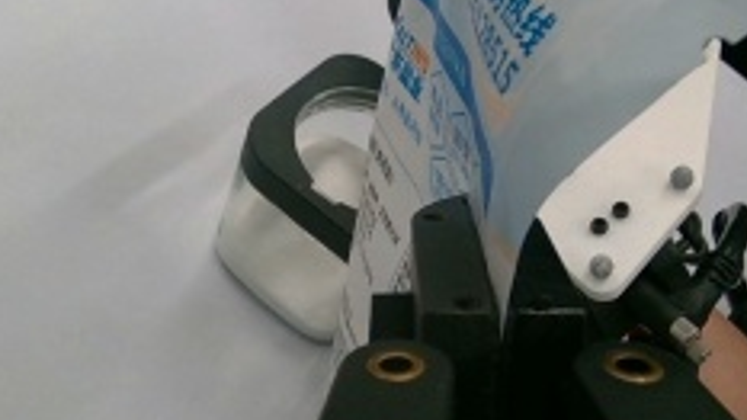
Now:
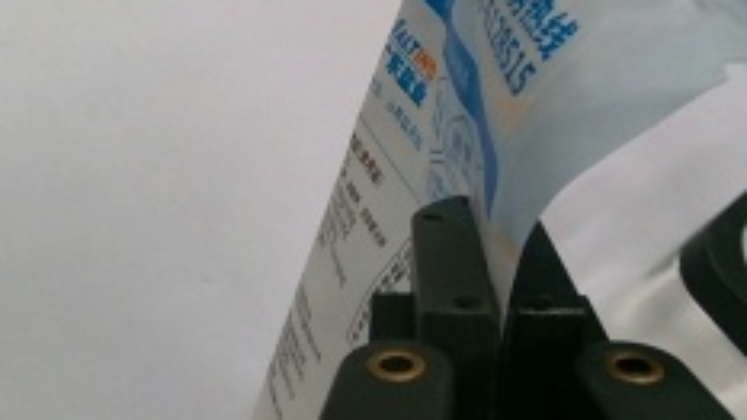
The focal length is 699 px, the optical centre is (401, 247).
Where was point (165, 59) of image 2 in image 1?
out of view
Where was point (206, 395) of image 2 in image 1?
out of view
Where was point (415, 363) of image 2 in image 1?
on the gripper
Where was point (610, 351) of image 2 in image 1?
on the gripper
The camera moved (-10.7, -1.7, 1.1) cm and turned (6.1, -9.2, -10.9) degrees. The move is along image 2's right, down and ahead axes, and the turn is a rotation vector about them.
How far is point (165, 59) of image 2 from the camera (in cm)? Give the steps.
Same point in image 1: out of view, so can't triangulate
Depth by eye: about 30.0 cm
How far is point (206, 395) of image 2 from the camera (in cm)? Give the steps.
Same point in image 1: out of view, so can't triangulate
Depth by eye: about 23.1 cm
